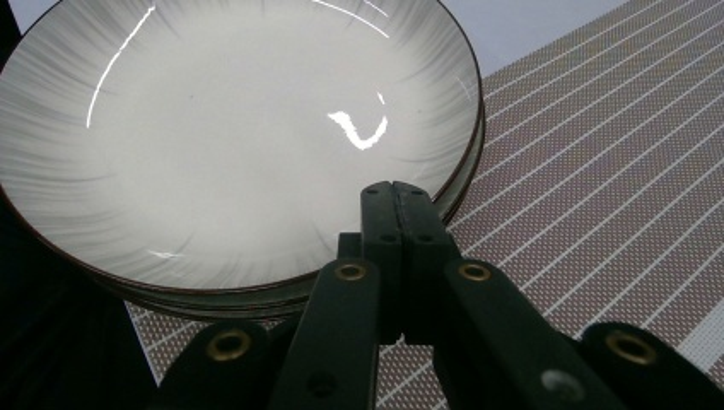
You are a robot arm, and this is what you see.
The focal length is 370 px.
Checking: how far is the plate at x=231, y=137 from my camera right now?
18cm
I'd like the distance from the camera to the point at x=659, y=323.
15cm
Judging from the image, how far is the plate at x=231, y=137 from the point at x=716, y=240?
23cm
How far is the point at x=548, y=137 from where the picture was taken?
19cm
